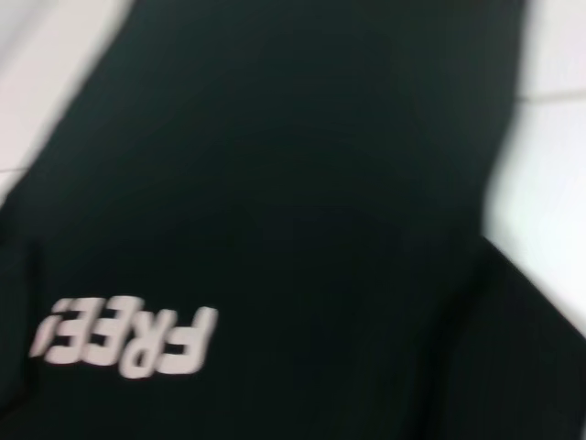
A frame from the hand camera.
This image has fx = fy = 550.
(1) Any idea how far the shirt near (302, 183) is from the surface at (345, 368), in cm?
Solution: Approx. 14.8 cm
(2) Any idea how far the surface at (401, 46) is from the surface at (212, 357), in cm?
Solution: Approx. 27.5 cm
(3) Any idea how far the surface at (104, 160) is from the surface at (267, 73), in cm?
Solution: Approx. 18.8 cm
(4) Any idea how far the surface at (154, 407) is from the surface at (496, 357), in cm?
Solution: Approx. 21.2 cm
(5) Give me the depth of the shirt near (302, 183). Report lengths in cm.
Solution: Approx. 40.5 cm
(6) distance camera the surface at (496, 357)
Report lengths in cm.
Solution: Approx. 27.2 cm
